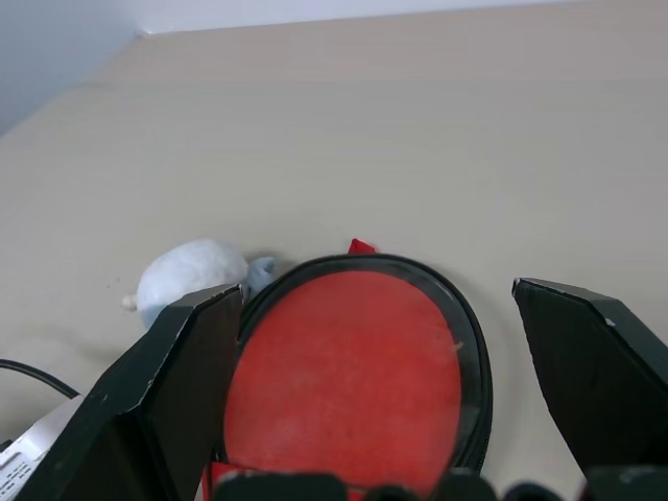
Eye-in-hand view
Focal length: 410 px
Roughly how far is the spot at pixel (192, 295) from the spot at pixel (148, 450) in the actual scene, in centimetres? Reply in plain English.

A string stretched from the spot at pixel (192, 295) to the spot at pixel (148, 450) would measure 3.3 centimetres.

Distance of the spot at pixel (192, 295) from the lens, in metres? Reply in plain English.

Measured from the camera, the spot at pixel (192, 295) is 0.086 metres away.

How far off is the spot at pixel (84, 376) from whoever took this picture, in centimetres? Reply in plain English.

The estimated depth of the spot at pixel (84, 376) from the camera is 29.6 centimetres.

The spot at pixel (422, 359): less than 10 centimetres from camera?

no

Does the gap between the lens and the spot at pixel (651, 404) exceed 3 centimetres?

yes

